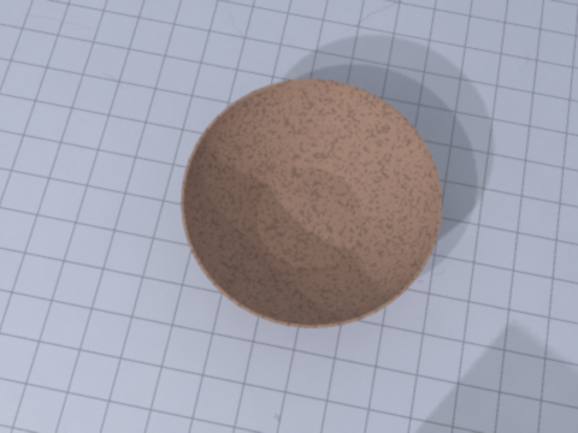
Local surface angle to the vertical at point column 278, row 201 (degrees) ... 90°
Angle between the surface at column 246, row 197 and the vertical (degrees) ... 53°
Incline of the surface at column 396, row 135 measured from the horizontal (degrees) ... 57°
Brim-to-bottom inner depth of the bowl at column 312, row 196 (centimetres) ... 3.3 cm
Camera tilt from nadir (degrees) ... 16°
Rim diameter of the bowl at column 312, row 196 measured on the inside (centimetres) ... 11.1 cm
